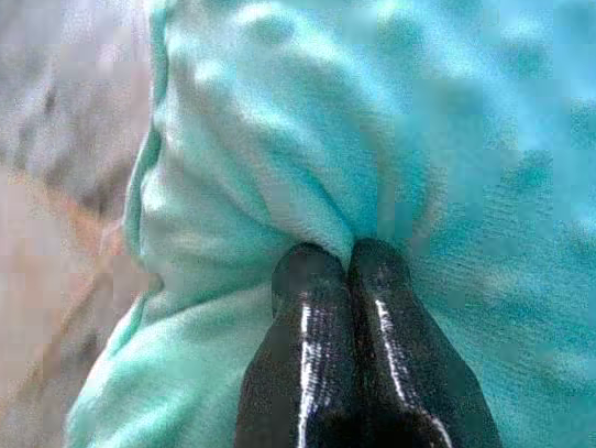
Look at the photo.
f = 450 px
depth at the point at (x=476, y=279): 9.0 centimetres
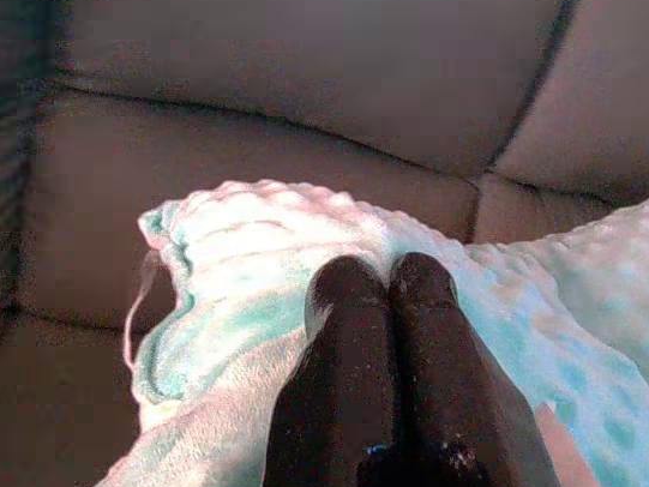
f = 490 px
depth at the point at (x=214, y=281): 13.6 centimetres
